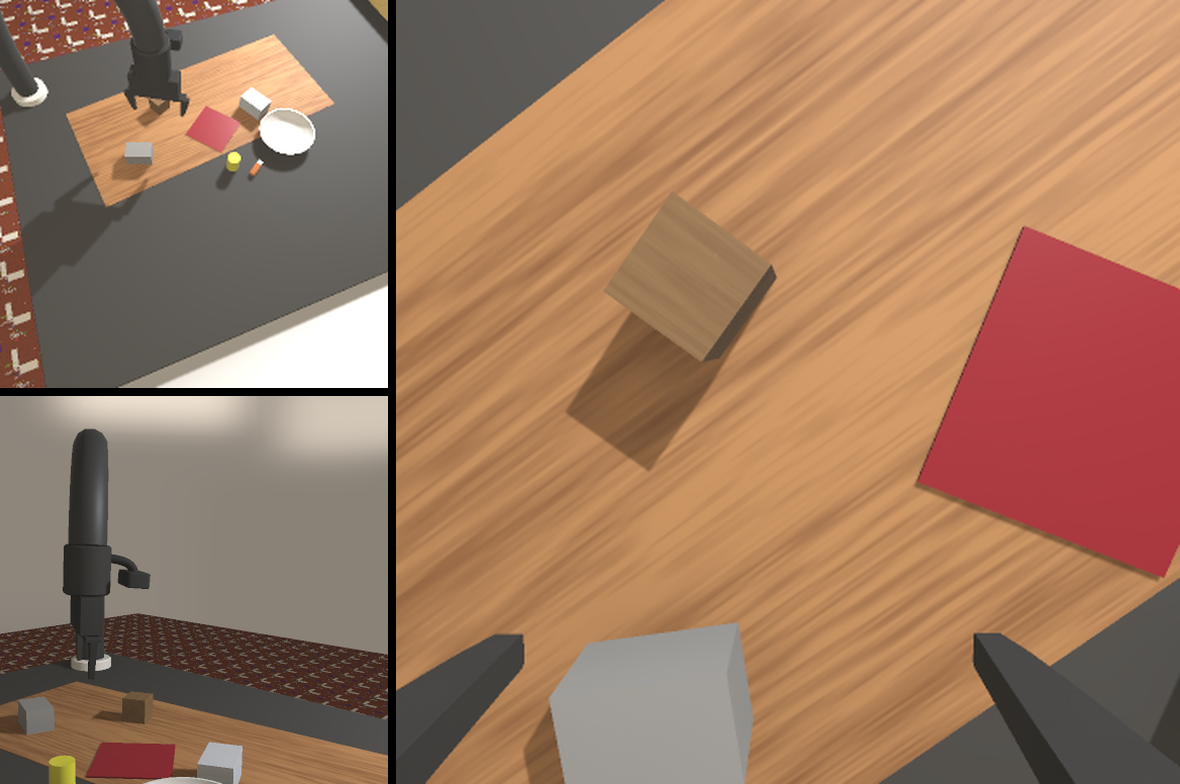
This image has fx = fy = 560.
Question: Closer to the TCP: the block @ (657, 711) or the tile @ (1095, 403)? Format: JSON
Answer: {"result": "block"}

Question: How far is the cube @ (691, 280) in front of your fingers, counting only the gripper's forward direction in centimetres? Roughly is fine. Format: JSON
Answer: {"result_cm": 6}

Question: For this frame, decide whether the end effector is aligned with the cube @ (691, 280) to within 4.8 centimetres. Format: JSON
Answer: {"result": false}

